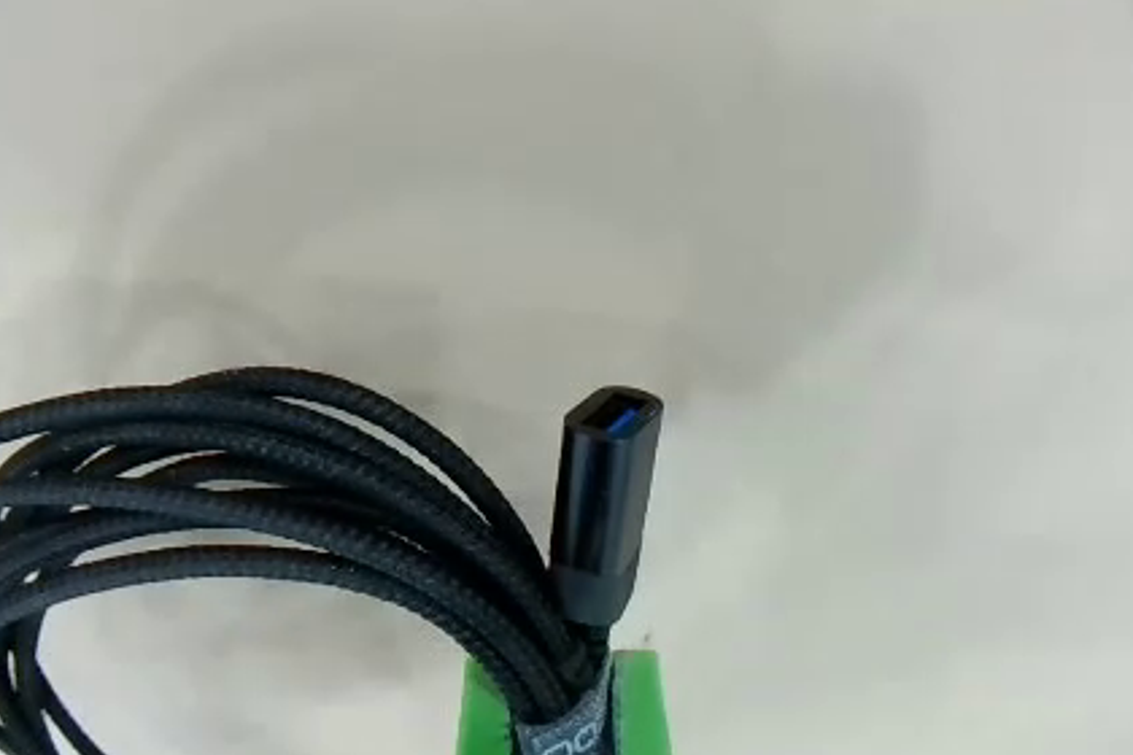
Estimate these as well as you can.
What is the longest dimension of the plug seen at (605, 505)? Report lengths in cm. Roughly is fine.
About 3 cm, I think.

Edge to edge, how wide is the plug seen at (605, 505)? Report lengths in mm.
About 12 mm.

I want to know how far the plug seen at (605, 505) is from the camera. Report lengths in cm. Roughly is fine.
13 cm or so.

